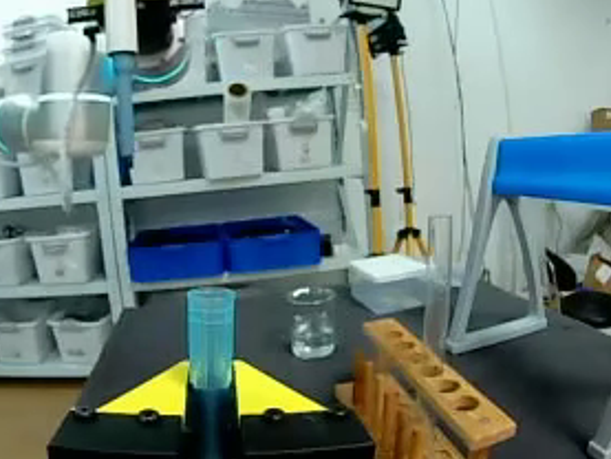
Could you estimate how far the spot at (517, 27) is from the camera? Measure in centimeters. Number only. 281.3
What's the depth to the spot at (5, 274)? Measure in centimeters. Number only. 182.9
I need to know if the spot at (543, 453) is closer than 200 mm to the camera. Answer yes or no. no
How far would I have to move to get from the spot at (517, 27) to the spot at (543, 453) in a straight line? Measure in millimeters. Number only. 3203
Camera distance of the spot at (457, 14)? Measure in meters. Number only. 2.695
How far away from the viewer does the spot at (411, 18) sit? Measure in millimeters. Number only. 2634
